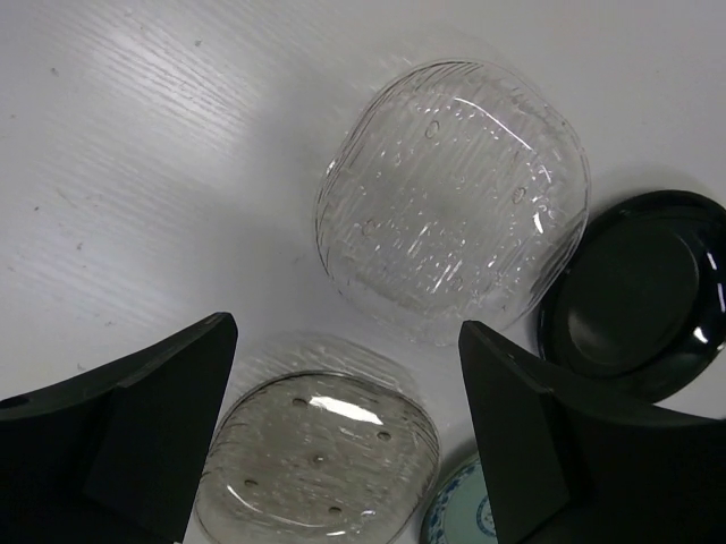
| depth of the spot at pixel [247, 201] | 23.2 centimetres |
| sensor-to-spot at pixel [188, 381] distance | 11.2 centimetres |
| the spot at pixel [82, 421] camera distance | 7.0 centimetres |
